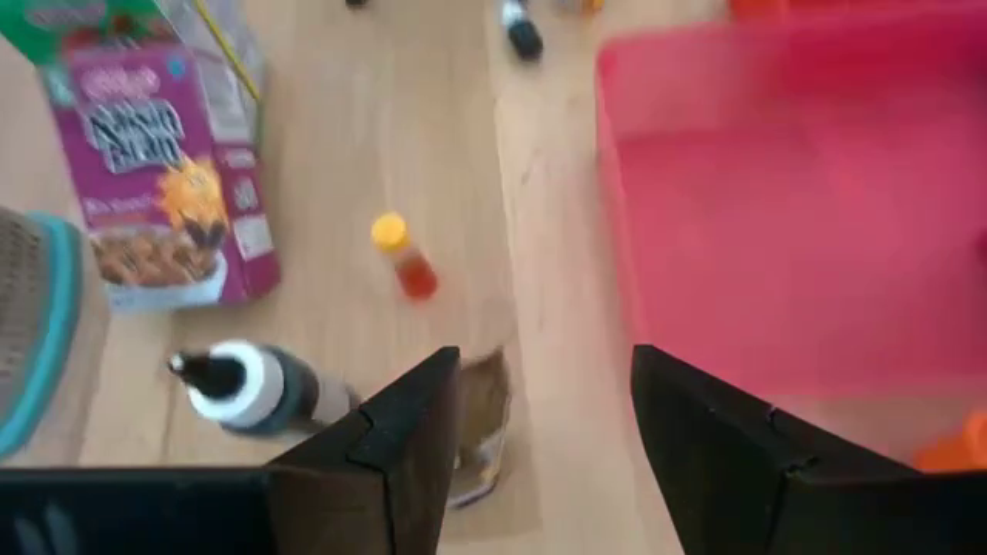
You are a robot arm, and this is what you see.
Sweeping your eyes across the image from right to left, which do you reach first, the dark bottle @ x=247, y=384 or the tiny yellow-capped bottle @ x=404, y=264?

the tiny yellow-capped bottle

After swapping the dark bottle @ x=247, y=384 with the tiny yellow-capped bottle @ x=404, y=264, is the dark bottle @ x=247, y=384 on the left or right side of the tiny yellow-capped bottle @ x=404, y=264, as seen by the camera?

right

